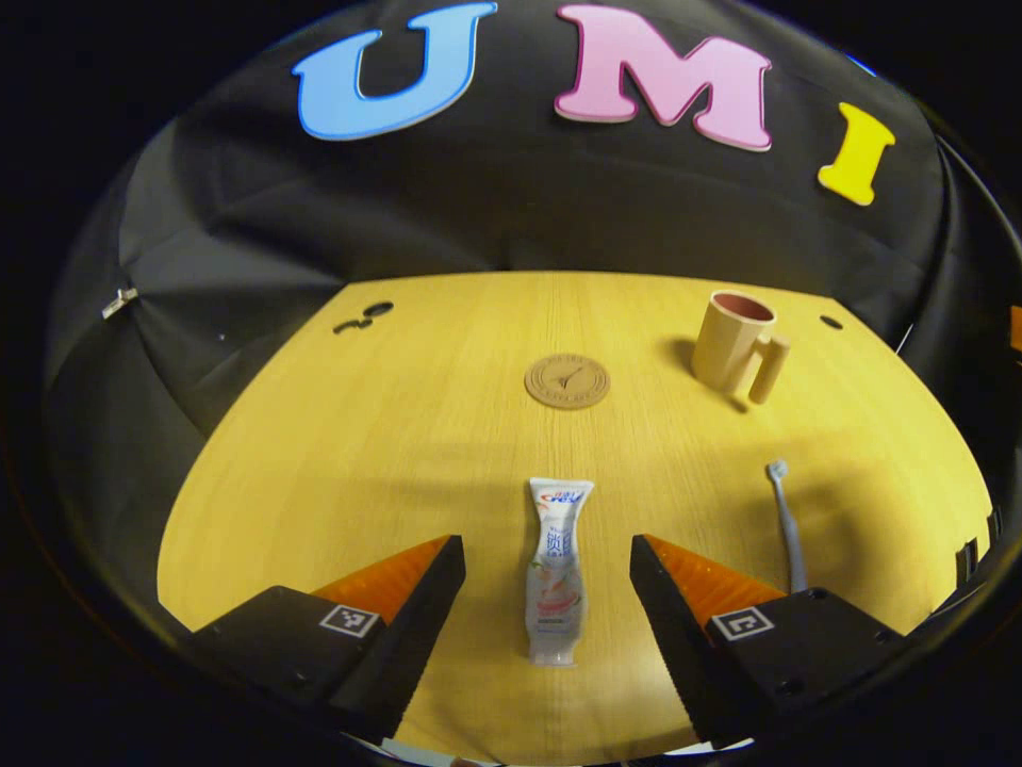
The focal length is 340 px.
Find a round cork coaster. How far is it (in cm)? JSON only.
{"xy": [566, 381], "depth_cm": 36.4}
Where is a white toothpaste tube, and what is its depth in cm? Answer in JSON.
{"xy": [556, 571], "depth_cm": 19.8}
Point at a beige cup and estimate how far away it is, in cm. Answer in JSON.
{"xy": [730, 345], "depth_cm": 31.5}
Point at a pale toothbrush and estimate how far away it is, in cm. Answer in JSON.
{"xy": [786, 523], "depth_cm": 22.0}
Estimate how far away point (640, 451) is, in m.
0.293
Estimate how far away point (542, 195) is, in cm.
45.7
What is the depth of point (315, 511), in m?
0.223
